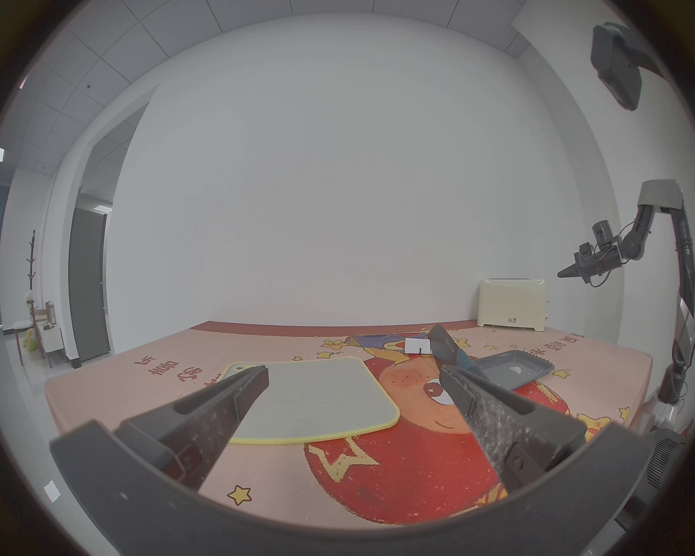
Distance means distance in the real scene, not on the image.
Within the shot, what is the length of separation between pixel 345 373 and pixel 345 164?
0.64m

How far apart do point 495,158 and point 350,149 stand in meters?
0.64

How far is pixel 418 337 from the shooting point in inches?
19.46

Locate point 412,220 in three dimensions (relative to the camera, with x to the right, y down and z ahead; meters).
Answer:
(0.218, -0.201, 0.624)

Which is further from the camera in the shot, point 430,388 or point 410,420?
point 430,388

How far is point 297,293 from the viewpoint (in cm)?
61.1

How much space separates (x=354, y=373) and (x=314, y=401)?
0.322 feet

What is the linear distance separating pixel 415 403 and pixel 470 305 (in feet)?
1.81

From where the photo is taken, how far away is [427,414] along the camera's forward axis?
19.5 cm

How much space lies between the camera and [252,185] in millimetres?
580

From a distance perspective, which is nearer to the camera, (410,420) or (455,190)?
(410,420)

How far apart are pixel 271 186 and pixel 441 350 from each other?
0.69m

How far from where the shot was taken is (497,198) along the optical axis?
0.63m

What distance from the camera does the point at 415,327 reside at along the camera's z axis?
59.0 centimetres

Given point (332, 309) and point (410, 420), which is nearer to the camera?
point (410, 420)

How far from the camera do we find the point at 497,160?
2.001 feet

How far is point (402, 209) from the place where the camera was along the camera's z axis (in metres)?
0.62

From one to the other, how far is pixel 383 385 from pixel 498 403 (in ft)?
0.82

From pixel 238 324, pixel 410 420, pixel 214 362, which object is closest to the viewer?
pixel 410 420

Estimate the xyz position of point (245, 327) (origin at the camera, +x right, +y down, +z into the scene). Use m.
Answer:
(-0.342, 0.160, 0.565)

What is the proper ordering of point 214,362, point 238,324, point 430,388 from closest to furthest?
point 430,388 → point 214,362 → point 238,324

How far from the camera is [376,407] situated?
0.699 feet

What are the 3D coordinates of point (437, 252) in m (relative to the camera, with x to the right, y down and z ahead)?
(0.310, -0.093, 0.630)
